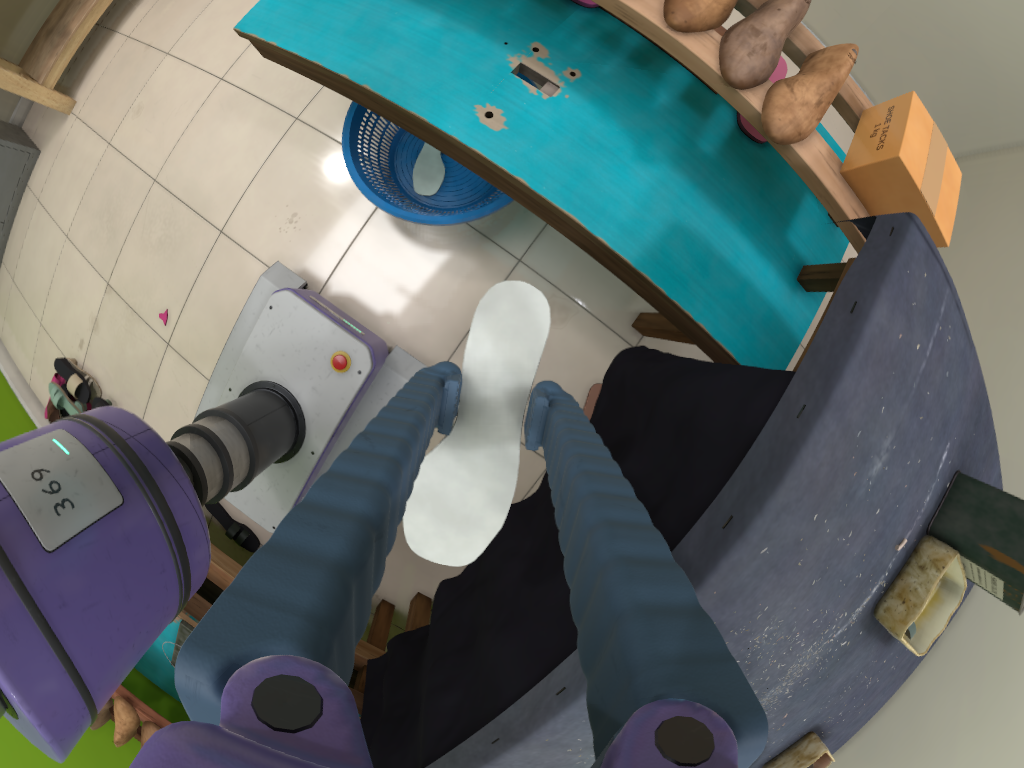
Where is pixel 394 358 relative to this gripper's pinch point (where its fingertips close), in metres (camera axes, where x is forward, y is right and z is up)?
(0.664, -0.270, 0.077)

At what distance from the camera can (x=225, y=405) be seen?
0.654 metres

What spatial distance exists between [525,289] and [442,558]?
23.4cm

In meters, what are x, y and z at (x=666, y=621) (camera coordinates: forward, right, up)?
(0.071, 0.032, -0.049)

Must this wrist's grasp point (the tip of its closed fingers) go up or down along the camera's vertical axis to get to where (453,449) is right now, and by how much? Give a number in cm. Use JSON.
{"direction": "down", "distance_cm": 3.5}

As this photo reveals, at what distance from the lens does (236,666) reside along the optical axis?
41 mm

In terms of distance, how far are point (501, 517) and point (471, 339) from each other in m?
0.146

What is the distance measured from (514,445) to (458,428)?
45mm

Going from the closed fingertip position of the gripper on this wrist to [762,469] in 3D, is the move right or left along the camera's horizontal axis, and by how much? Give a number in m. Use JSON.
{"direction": "right", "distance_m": 0.205}

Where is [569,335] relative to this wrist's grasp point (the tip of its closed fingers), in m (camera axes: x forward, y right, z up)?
(0.803, 0.169, 0.147)

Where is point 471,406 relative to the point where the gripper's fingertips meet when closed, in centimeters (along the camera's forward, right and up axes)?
(0.4, -1.7, -0.2)

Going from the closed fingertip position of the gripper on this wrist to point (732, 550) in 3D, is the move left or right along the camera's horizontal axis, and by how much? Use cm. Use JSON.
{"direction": "right", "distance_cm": 17.5}

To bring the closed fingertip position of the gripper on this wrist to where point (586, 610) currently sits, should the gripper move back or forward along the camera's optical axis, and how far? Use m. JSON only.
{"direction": "back", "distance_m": 0.203}

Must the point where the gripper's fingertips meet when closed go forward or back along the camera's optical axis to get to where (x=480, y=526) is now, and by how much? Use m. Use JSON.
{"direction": "forward", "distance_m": 0.024}

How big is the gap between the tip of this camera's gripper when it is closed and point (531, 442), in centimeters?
4.6

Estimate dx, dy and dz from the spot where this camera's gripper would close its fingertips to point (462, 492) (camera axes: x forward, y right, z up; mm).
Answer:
(18, -26, -71)

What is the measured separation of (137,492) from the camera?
0.957 ft

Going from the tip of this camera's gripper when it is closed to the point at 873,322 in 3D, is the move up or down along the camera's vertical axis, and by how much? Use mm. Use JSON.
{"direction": "up", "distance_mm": 64}

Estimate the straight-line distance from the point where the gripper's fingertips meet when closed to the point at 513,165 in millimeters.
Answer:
387

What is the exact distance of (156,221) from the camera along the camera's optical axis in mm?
917
